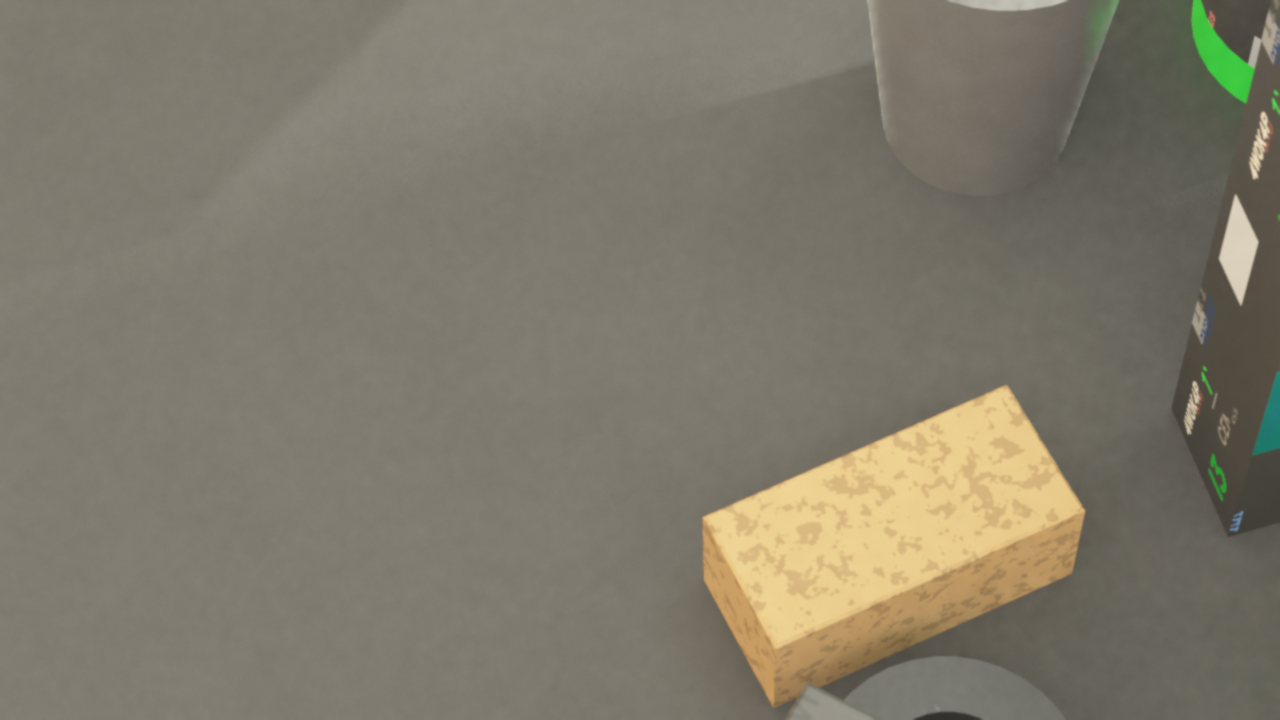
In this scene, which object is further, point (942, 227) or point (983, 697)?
point (942, 227)

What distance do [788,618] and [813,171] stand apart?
14.0 centimetres

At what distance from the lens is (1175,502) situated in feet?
2.384

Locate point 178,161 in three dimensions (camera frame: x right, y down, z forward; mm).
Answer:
(-113, -49, 780)

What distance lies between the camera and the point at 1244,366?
2.219ft

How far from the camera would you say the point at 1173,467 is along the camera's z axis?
0.731m

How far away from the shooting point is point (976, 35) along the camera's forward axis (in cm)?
70.0

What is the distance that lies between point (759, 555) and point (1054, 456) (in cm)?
8.6

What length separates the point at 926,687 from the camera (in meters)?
0.684

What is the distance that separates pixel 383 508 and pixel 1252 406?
198 millimetres

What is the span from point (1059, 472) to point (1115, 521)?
0.036 m

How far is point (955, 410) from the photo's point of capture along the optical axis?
0.703 meters

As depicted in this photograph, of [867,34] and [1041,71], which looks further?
[867,34]

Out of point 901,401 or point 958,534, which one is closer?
point 958,534

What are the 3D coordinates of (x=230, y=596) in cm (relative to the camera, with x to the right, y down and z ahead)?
(-9.3, 5.4, 72.0)

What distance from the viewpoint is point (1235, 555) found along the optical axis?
720 mm

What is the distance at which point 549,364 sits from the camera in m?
0.749
